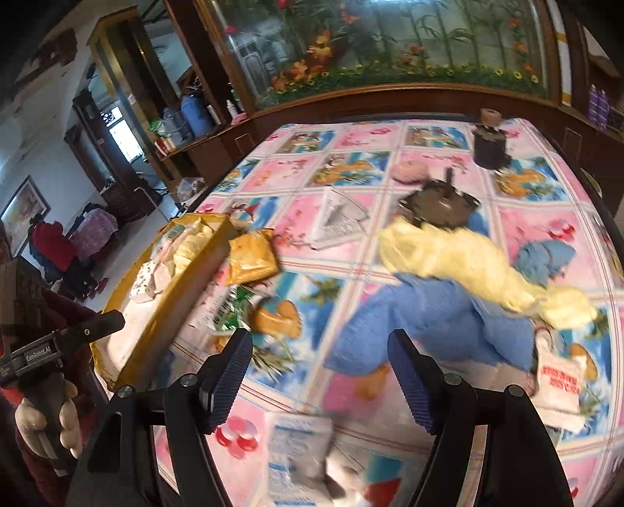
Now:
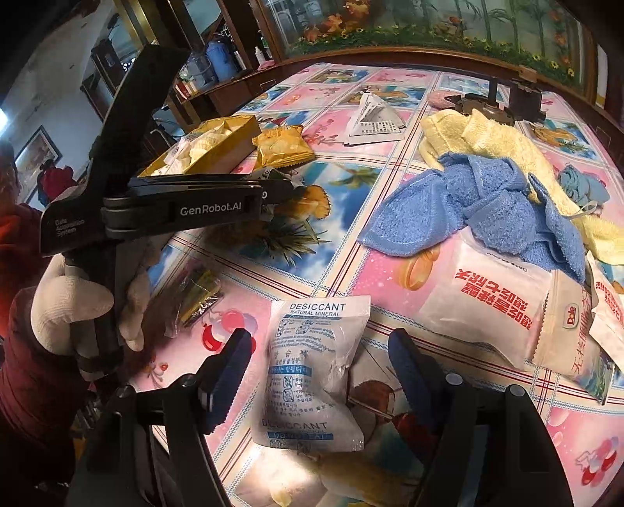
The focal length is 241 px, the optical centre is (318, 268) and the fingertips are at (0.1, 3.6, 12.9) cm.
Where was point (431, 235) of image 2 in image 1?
[384, 355]
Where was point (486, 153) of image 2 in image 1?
[434, 277]
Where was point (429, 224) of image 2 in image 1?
[383, 345]
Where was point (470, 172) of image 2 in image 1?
[417, 300]
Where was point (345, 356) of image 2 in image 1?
[319, 456]
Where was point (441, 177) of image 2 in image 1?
[395, 295]
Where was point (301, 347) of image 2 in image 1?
[287, 455]
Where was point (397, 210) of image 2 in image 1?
[357, 329]
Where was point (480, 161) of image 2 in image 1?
[424, 293]
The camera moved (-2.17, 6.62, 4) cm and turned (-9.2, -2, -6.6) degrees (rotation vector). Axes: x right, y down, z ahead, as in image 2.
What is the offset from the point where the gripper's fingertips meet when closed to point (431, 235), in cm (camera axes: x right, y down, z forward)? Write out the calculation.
In image 1: (384, 355)
Lens distortion: too large to triangulate
Depth by eye ≈ 13.8 cm
Right of the camera ≈ 7.1 cm
Down from the camera ≈ -2.0 cm
Offset = (right, down, depth) - fingertips = (7.1, -2.0, 13.8) - (0.1, 3.6, 12.9) = (7.0, -5.6, 0.9) cm
Between the fingers? no
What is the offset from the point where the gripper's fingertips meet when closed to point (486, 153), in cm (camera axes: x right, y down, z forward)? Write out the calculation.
In image 1: (434, 277)
Lens distortion: too large to triangulate
Depth by eye ≈ 11.5 cm
Right of the camera ≈ 11.0 cm
Down from the camera ≈ -7.5 cm
Offset = (right, down, depth) - fingertips = (11.0, -7.5, 11.5) - (0.1, 3.6, 12.9) = (10.9, -11.1, -1.4) cm
Between the fingers? no
